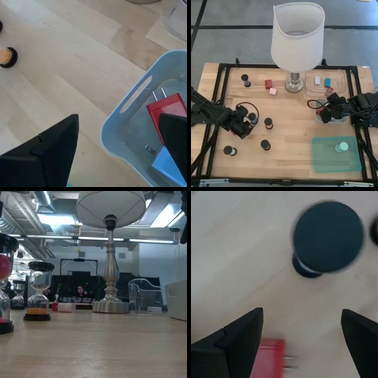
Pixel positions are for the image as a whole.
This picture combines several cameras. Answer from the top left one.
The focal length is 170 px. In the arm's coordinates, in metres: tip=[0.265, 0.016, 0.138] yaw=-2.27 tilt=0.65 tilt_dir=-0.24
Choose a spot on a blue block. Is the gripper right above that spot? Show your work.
Blue block: pixel (168, 161)
Where the gripper would land: (145, 126)
Error right in the picture ≈ 0.028 m
Error up in the picture ≈ -0.039 m
Picture right, in the arm's axes = (cos(yaw), sin(yaw)) = (cos(-2.27), sin(-2.27)) = (-0.644, -0.765)
Picture up, in the arm's axes = (-sin(yaw), cos(yaw)) = (0.765, -0.644)
Move = error right * picture right + error up * picture up = 0.028 * (-0.644, -0.765) + (-0.039) * (0.765, -0.644) = (-0.048, 0.004) m
New position = tip + move = (0.265, 0.016) + (-0.048, 0.004) = (0.217, 0.020) m
Distance to move = sqrt((-0.048)^2 + 0.004^2) = 0.048 m
Lined up (within 0.02 m)? 0.048 >= 0.02, so no
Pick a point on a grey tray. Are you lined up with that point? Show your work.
Grey tray: pixel (121, 117)
Where the gripper would land: (145, 126)
Error right in the picture ≈ -0.025 m
Error up in the picture ≈ 0.011 m
Picture right, in the arm's axes = (cos(yaw), sin(yaw)) = (cos(-2.27), sin(-2.27)) = (-0.644, -0.765)
Picture up, in the arm's axes = (-sin(yaw), cos(yaw)) = (0.765, -0.644)
Move = error right * picture right + error up * picture up = -0.025 * (-0.644, -0.765) + 0.011 * (0.765, -0.644) = (0.025, 0.012) m
New position = tip + move = (0.265, 0.016) + (0.025, 0.012) = (0.290, 0.028) m
Distance to move = sqrt(0.025^2 + 0.012^2) = 0.028 m
Lined up (within 0.02 m)? 0.028 >= 0.02, so no
